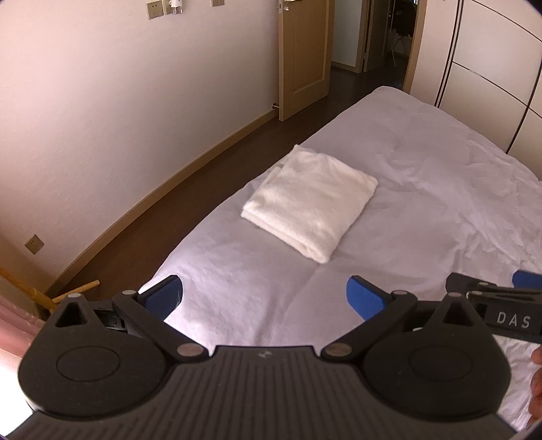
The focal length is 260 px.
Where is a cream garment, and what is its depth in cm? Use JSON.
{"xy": [310, 205], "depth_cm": 52.8}
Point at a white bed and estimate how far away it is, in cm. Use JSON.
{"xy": [440, 190], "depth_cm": 60.9}
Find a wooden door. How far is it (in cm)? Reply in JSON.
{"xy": [303, 58], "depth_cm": 156.3}
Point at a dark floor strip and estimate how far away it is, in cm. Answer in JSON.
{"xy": [190, 203], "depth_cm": 135.0}
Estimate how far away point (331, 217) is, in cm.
51.5
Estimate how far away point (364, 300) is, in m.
0.113
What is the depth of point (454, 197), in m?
0.593
